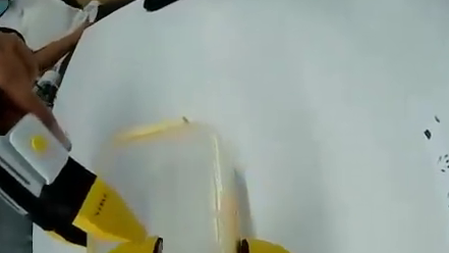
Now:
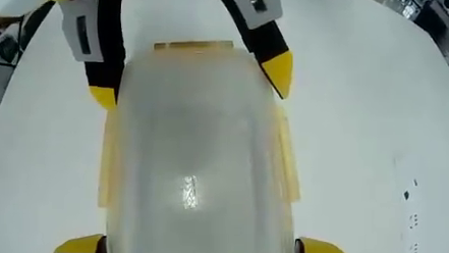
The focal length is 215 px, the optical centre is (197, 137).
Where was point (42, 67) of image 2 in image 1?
[74, 98]
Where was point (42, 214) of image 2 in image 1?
hidden
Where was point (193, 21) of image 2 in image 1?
[184, 31]
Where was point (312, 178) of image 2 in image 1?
[302, 132]
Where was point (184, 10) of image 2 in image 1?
[176, 24]
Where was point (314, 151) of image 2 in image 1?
[301, 107]
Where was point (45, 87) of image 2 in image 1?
[79, 112]
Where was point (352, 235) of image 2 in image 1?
[362, 185]
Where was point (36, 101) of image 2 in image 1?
[73, 124]
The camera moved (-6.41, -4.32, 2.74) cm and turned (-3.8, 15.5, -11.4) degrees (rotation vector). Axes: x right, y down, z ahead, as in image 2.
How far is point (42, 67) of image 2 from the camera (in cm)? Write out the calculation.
Same point in image 1: (74, 98)
Lens distortion: too large to triangulate
Estimated depth: about 25.1 cm
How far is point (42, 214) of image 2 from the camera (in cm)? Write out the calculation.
Same point in image 1: hidden, so can't triangulate
Estimated depth: about 17.3 cm
